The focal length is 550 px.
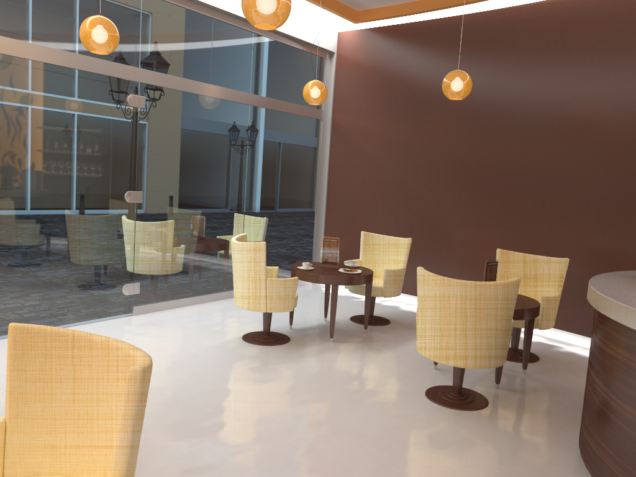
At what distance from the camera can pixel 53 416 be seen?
205cm

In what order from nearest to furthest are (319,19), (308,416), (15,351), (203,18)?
(15,351) < (308,416) < (203,18) < (319,19)

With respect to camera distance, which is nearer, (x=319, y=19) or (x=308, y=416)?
(x=308, y=416)

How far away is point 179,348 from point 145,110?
2.56 metres

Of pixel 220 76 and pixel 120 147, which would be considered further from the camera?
pixel 220 76

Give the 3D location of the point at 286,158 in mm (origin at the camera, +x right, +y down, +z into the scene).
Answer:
(-449, -1120, 7730)

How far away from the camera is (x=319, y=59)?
26.5ft

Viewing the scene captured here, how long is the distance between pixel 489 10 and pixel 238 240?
166 inches

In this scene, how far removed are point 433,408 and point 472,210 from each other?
353cm

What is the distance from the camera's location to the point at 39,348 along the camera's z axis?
2040 millimetres

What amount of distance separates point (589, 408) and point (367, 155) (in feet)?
17.5

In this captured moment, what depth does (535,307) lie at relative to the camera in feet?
14.9

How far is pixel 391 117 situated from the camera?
7.71 m

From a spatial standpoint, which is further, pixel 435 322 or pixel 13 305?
pixel 13 305

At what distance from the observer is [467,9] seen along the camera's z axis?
701 centimetres

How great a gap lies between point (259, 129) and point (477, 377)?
4212 mm

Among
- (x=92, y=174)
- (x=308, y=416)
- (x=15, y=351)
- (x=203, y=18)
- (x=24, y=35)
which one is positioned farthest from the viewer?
(x=203, y=18)

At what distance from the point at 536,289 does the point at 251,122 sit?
3978 millimetres

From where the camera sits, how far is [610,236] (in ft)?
18.9

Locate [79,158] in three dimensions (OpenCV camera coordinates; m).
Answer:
(-2.31, -0.78, 5.34)

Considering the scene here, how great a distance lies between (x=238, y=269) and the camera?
17.0 feet

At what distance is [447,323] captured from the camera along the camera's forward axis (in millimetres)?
3900

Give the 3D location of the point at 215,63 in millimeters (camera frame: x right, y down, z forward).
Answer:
(-1218, -2072, 6528)
